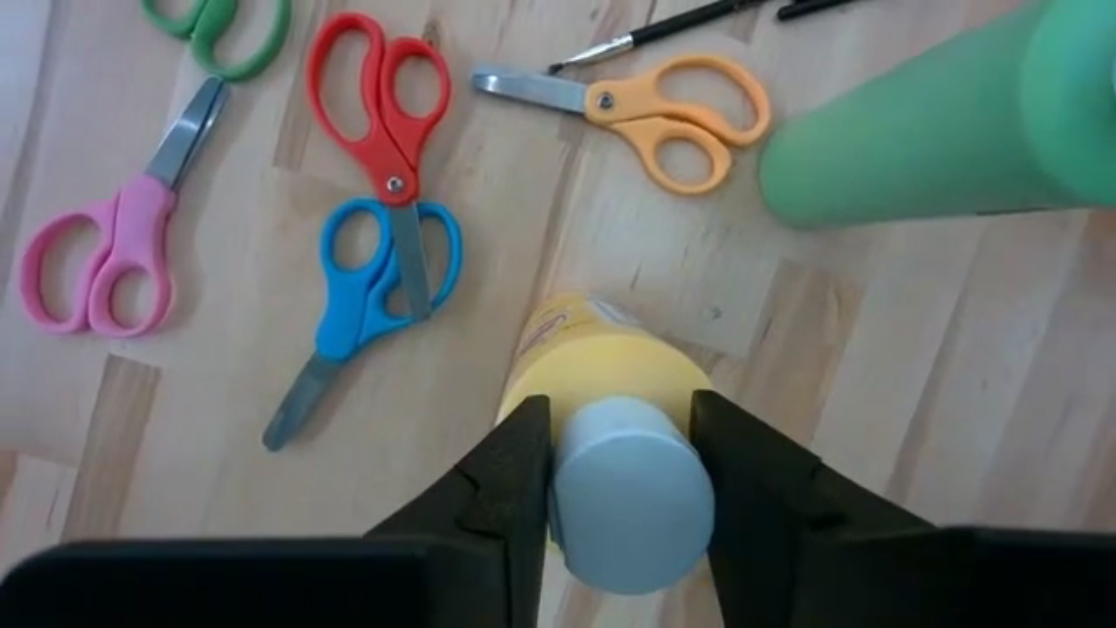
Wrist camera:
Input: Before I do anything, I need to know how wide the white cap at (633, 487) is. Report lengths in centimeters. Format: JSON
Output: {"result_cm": 2.4}
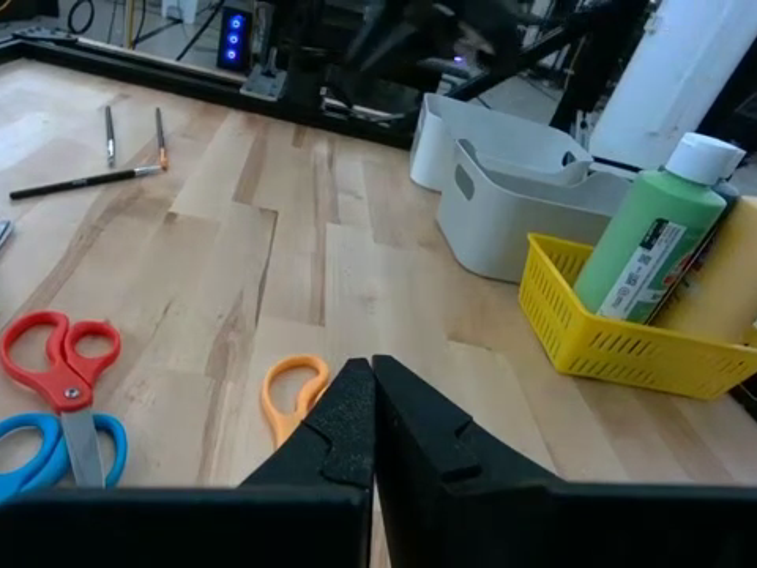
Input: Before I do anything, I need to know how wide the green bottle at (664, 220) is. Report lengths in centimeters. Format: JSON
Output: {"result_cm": 4.8}
